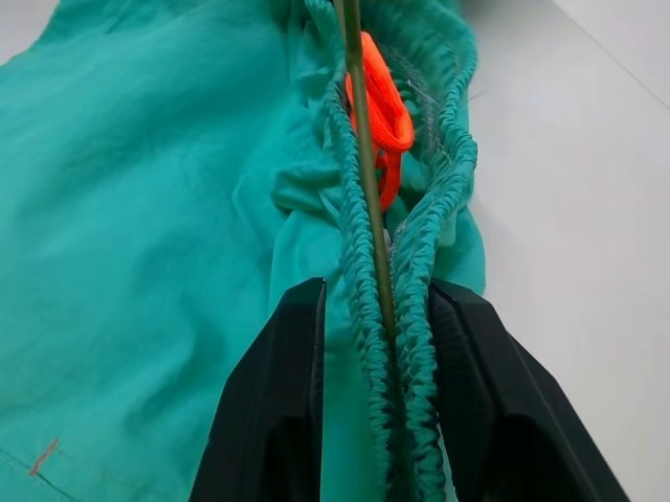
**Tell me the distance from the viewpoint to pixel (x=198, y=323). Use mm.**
The camera is 135 mm from pixel (x=198, y=323).

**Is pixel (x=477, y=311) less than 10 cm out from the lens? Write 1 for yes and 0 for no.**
1

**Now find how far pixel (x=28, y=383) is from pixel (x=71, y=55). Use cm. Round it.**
Close to 16 cm.

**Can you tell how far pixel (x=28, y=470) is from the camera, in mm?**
About 111 mm from the camera.

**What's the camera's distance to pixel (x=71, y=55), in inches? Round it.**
8 in from the camera.

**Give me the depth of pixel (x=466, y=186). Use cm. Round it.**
Somewhere near 11 cm.

